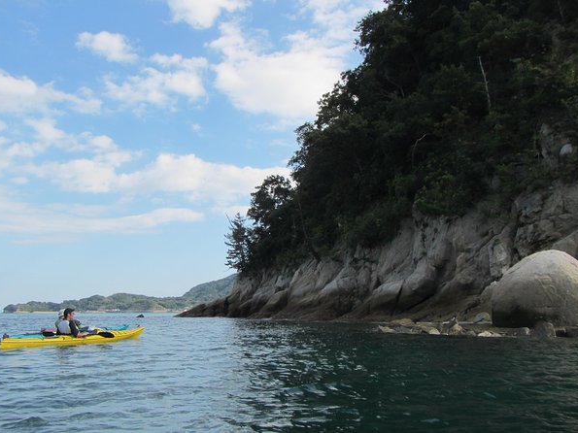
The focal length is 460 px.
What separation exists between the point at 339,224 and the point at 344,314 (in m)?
10.5

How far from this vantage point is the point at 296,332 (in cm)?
2608

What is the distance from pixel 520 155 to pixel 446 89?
8.63m

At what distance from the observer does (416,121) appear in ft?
113

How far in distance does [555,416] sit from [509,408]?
804 mm

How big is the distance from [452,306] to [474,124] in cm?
1394

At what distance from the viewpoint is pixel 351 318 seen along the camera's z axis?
107ft

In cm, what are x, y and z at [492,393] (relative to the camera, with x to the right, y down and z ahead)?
(402, 351, 907)

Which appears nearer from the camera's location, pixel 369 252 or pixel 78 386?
pixel 78 386

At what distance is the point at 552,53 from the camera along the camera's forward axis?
27919 mm

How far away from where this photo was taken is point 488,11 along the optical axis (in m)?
33.0

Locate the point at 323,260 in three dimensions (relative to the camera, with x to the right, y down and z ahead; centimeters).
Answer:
(336, 425, 4394)

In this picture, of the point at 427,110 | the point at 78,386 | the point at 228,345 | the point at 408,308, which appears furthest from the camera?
the point at 427,110

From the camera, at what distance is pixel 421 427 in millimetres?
7111

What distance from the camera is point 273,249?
2414 inches

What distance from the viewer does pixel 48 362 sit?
16924 millimetres

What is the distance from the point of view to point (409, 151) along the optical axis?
3749 cm

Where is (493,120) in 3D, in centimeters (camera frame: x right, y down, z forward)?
(1241, -582, 2790)

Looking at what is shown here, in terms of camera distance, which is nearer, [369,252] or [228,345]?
[228,345]

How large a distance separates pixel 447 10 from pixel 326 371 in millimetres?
36638

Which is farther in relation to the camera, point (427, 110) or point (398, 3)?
point (398, 3)

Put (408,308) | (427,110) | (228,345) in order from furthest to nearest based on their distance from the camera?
(427,110) > (408,308) > (228,345)

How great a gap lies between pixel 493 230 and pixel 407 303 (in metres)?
6.84
